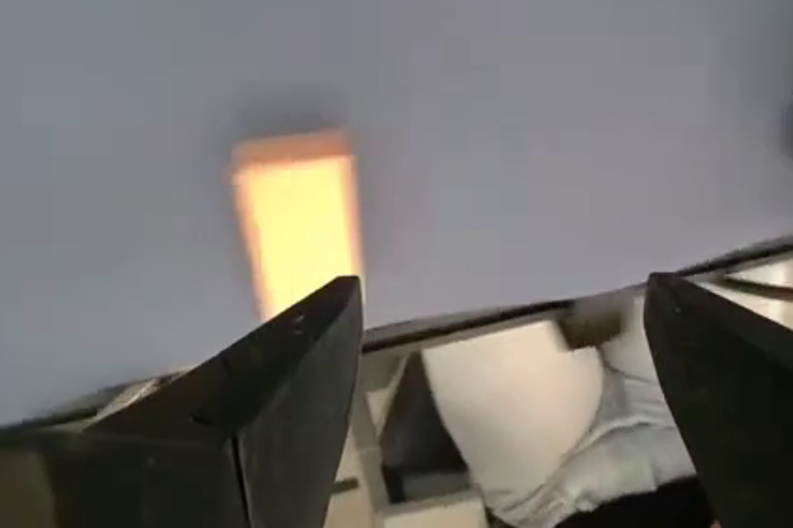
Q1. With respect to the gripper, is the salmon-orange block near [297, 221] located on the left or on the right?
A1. Left, judging by the image.

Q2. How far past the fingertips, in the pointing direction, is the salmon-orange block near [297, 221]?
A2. 6.4 centimetres from the fingertips.

